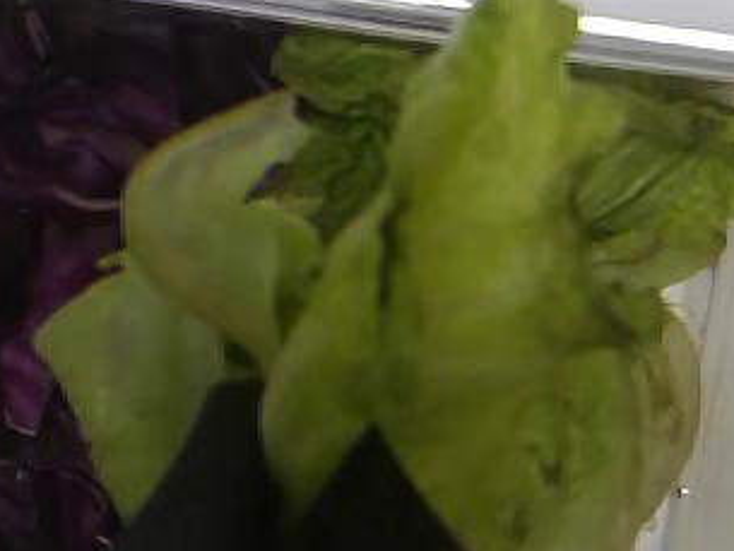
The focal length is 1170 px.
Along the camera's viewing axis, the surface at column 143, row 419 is 0.120 metres out.
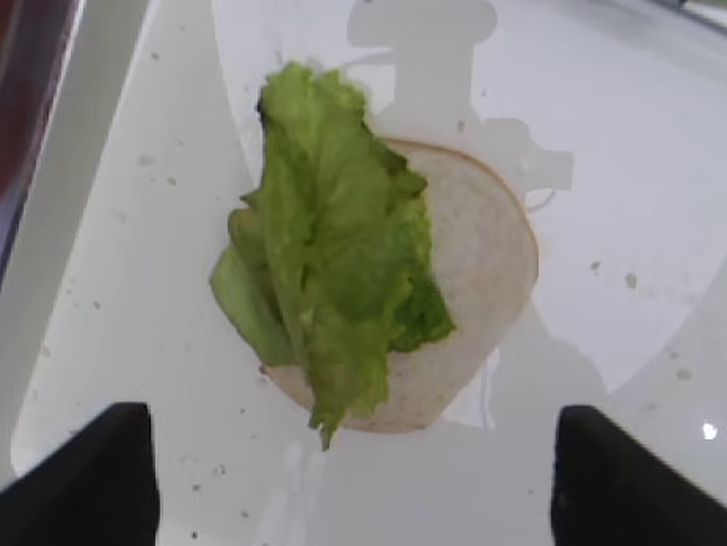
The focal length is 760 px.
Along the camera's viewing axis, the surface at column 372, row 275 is 0.196 metres out.
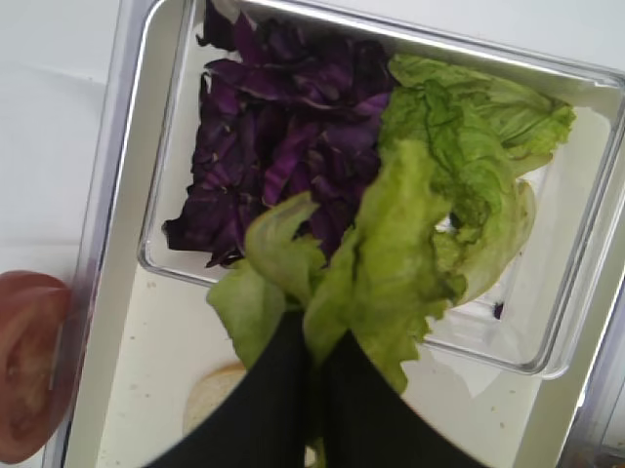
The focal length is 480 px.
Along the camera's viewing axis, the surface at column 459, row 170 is 0.227 metres out.
